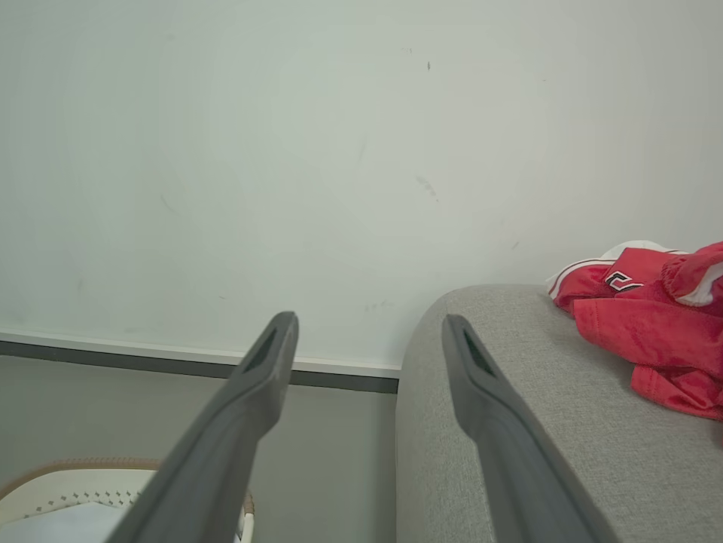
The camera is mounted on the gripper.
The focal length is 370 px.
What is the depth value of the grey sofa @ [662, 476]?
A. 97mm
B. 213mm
B.
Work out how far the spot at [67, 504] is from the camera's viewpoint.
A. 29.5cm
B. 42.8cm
B.
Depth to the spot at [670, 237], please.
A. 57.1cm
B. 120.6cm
A.
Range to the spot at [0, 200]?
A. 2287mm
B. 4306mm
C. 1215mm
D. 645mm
D.
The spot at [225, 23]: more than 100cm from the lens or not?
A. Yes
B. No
B.
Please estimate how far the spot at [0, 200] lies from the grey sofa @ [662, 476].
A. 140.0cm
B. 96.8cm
B.
